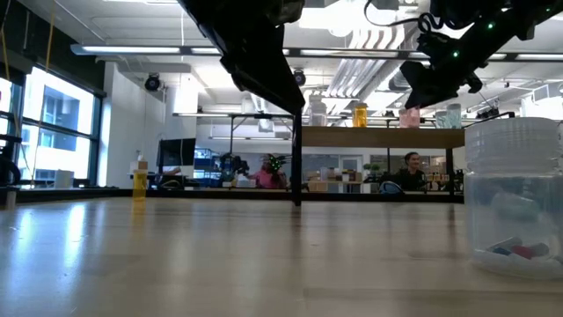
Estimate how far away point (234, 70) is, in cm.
37.4
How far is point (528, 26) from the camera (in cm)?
41.3
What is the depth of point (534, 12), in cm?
42.7
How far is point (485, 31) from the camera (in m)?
0.441
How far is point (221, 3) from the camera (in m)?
0.288
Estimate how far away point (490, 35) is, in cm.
43.9
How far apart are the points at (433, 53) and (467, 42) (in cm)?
6.2
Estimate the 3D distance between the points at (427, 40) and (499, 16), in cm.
10.5
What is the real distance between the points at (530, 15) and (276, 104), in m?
0.421
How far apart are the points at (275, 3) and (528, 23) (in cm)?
40.9
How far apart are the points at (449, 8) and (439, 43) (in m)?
0.059
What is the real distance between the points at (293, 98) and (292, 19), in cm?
11.1
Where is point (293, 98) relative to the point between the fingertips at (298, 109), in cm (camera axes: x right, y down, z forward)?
-0.7, -0.8, -2.7
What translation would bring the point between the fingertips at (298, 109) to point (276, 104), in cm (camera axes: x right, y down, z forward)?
-2.6, -0.9, 1.6
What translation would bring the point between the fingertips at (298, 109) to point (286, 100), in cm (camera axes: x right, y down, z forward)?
-1.5, -0.4, -2.8
